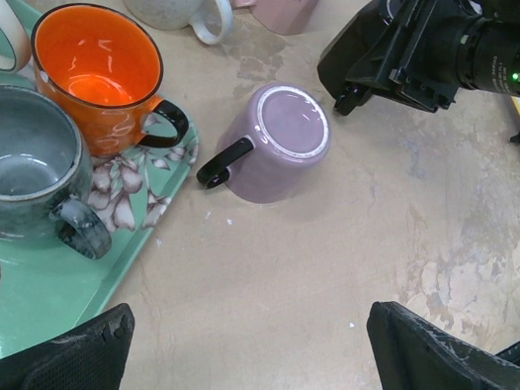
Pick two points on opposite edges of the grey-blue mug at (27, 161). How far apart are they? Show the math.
True size ≈ 9.8 cm
Edge pixels: (10, 239), (42, 95)
Apparent size = √((42 − 10)² + (239 − 95)²) = 148 px
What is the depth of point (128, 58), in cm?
34.8
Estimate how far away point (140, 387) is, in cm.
33.9
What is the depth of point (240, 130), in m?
0.369
